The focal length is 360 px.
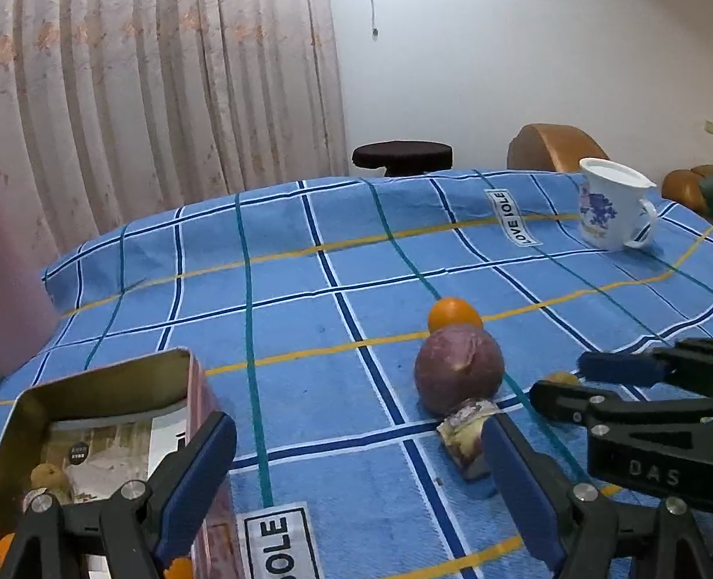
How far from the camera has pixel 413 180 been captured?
0.412 metres

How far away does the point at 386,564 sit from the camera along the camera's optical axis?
11.8cm

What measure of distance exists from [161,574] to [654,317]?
0.364 meters

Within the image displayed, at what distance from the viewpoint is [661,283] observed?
287mm

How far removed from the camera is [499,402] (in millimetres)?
192

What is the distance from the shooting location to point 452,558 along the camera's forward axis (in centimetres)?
11.6

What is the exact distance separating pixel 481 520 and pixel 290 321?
20.1 cm

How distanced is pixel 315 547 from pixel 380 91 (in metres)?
2.688

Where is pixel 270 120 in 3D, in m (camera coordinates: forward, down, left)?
(1.700, -0.899, 0.446)

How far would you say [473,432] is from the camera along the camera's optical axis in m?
0.146

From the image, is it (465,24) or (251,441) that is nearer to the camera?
(251,441)

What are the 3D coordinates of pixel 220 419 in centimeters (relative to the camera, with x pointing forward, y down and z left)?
(10.2, 4.0, 4.3)

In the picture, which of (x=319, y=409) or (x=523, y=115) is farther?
(x=523, y=115)

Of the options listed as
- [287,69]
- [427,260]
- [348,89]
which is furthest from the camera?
[348,89]

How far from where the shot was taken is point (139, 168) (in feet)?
3.383

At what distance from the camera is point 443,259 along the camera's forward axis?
1.143ft

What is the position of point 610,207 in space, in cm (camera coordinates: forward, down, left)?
(33.4, -10.4, -29.6)

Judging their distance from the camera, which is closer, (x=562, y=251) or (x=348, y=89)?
(x=562, y=251)

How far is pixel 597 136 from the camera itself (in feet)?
6.414

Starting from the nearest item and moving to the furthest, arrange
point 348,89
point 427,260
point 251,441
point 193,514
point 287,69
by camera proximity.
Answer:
point 193,514, point 251,441, point 427,260, point 287,69, point 348,89

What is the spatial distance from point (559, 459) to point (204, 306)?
1.006ft

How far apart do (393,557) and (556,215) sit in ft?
1.455

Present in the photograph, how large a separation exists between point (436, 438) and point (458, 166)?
2559 millimetres
